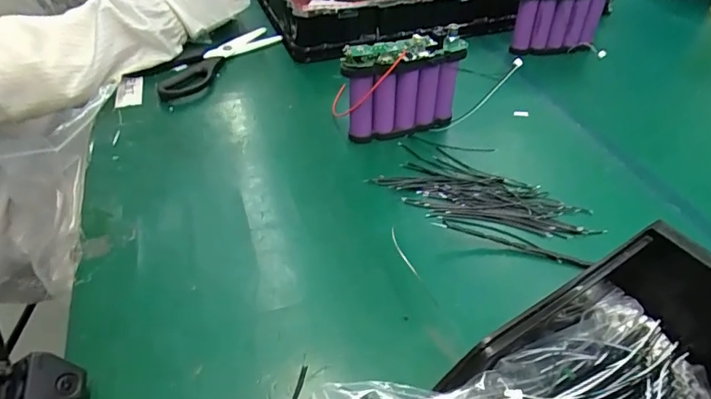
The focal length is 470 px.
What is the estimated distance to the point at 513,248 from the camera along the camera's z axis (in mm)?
355

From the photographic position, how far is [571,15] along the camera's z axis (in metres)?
0.56

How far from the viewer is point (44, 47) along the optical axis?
486 mm

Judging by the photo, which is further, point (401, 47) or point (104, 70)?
point (104, 70)

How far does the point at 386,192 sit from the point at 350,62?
118 millimetres

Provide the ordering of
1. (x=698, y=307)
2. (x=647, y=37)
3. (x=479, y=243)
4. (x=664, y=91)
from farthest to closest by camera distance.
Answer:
1. (x=647, y=37)
2. (x=664, y=91)
3. (x=479, y=243)
4. (x=698, y=307)

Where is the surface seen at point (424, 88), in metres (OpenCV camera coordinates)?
(0.065, -0.104, 0.437)

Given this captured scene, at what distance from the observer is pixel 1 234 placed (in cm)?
62.2

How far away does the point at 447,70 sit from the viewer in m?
0.43

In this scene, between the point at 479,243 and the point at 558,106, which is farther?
the point at 558,106

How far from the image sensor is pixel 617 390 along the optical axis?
239 millimetres

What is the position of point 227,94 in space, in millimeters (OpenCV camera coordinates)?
(-139, -115, 514)

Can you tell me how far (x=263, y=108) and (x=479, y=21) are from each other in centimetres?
30.6

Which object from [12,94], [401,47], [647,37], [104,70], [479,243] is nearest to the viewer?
[479,243]

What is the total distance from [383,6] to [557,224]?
0.35 metres

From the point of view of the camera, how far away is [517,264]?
1.133 ft

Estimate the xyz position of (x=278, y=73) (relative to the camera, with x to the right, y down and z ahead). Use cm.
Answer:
(-9.3, -15.2, 56.8)

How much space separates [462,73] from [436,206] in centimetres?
13.8

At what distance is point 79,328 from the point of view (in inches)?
11.69

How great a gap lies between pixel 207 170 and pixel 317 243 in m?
0.13

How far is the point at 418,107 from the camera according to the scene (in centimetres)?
45.1

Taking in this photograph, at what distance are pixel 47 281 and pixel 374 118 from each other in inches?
16.15

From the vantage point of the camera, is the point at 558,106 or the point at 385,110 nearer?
the point at 385,110
